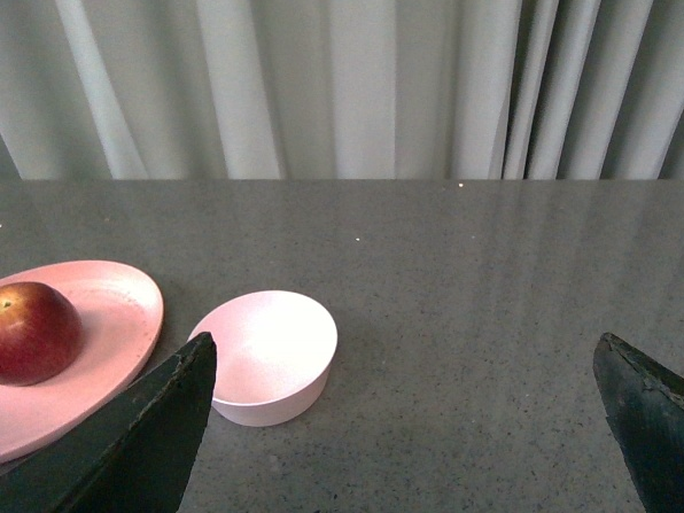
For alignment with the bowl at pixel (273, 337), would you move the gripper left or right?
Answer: left
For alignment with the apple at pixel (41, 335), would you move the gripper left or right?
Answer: left
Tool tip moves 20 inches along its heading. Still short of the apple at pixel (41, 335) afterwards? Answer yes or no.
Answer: No
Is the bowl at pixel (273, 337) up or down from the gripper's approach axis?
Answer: down
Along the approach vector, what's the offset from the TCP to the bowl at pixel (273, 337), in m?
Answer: 0.24
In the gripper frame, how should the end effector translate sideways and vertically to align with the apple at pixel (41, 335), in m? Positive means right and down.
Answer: -0.27, 0.17
